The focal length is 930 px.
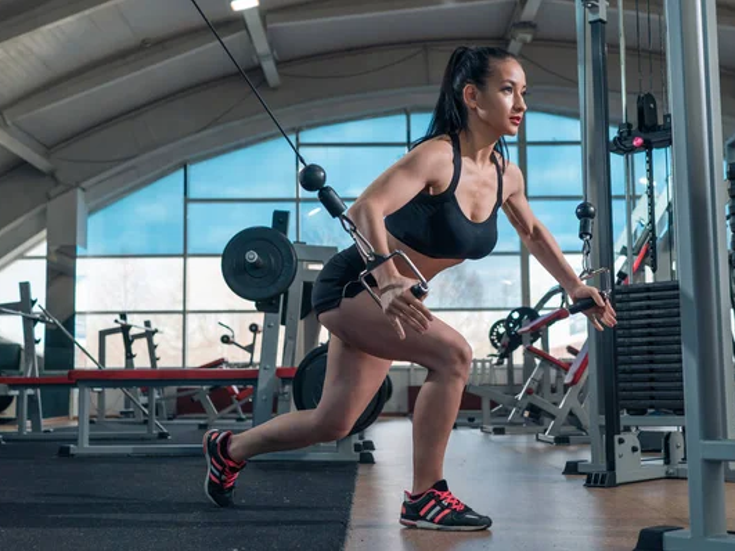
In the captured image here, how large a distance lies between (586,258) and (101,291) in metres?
9.81

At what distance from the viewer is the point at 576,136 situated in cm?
1128

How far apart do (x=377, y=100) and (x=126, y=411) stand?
4796 millimetres

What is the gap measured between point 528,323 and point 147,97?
20.2ft

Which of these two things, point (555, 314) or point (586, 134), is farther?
point (555, 314)

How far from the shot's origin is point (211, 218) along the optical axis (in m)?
11.2

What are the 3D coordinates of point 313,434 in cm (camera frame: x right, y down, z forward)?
(-12, 34, 202)

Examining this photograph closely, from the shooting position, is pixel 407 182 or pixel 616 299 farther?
pixel 616 299

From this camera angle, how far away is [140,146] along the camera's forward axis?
11.0m

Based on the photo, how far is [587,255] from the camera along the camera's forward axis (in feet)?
7.05

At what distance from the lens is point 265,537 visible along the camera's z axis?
181 cm

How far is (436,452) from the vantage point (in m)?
1.93

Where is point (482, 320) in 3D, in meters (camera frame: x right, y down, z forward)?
(1.37, 0.54, 11.12)

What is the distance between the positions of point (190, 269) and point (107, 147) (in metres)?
1.74

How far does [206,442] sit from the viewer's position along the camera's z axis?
228 cm

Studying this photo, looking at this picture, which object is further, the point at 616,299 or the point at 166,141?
the point at 166,141

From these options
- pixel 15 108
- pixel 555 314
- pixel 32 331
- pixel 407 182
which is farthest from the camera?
pixel 15 108

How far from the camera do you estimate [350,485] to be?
9.52 feet

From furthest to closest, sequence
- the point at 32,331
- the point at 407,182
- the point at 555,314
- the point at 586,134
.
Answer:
the point at 32,331 → the point at 555,314 → the point at 586,134 → the point at 407,182

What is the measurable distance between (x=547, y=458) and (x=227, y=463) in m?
2.12

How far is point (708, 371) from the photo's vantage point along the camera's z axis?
146 cm

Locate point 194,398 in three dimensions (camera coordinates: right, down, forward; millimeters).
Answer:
(-1850, 1310, 9986)

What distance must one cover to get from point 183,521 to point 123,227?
382 inches
